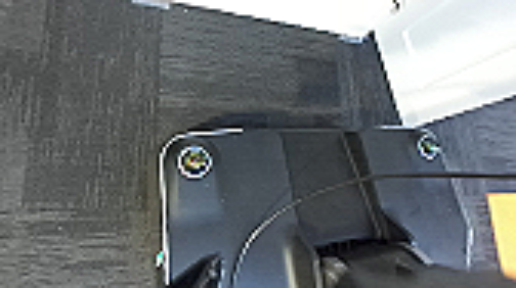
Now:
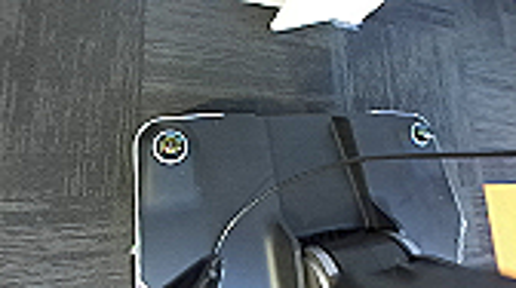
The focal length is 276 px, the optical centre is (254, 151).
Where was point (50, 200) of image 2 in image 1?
[71, 211]
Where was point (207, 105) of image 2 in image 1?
[219, 118]
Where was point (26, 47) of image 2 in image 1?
[50, 63]
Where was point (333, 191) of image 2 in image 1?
[346, 203]
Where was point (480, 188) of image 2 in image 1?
[483, 197]
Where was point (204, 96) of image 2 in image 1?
[216, 109]
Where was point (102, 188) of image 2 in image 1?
[121, 199]
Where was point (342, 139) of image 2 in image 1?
[354, 154]
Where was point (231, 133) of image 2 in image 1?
[251, 148]
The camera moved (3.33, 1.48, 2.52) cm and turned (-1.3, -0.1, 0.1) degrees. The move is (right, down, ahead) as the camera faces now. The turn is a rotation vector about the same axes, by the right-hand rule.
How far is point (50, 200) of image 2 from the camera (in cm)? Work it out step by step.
Match in image 1: (71, 211)
Lens distortion: small
Corrected for the turn = (71, 211) rotated by (1.3, 0.1, -0.1) degrees = (73, 205)
Parallax in x = 73 - 50 = 23 px
Pixels from centre = 73 - 254 = -181 px
Depth = (focal length * move right - pixels from centre * move ahead) / parallax = (276 * 3.33 - (-181) * 2.52) / 23 = (919.08 - (-456.12)) / 23 = 1375.2 / 23 = 59.8 cm
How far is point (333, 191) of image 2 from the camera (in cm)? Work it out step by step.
Match in image 1: (346, 203)
Lens distortion: small
Corrected for the turn = (346, 203) rotated by (1.3, 0.1, -0.1) degrees = (346, 196)
Parallax in x = 346 - 333 = 13 px
Pixels from centre = 346 - 254 = 92 px
Depth = (focal length * move right - pixels from centre * move ahead) / parallax = (276 * 3.33 - 92 * 2.52) / 13 = (919.08 - 231.84) / 13 = 687.24 / 13 = 52.9 cm
